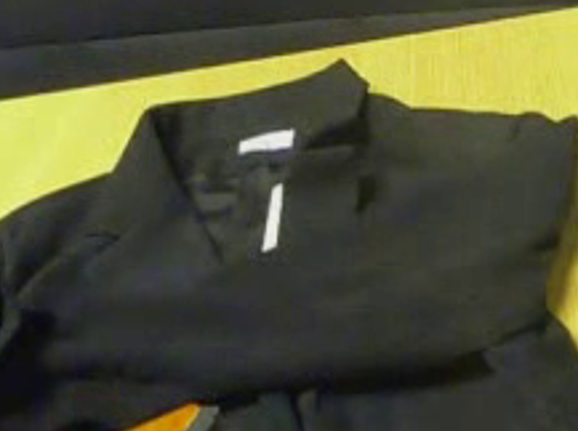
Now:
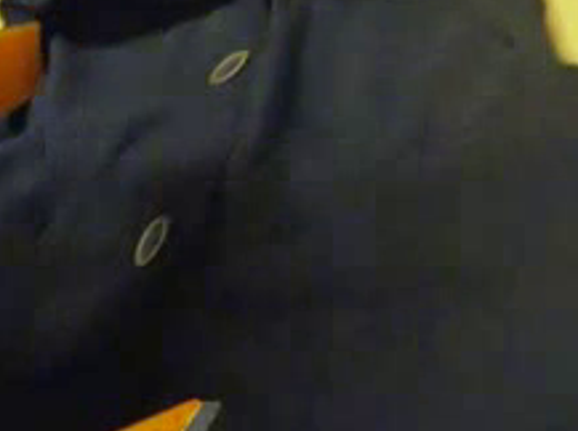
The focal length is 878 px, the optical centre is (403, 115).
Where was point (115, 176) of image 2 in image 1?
out of view
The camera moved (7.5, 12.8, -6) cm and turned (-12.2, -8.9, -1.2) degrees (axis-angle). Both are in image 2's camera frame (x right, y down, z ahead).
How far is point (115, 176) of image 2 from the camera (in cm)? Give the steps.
Same point in image 1: out of view, so can't triangulate
Depth by eye ≈ 33.8 cm
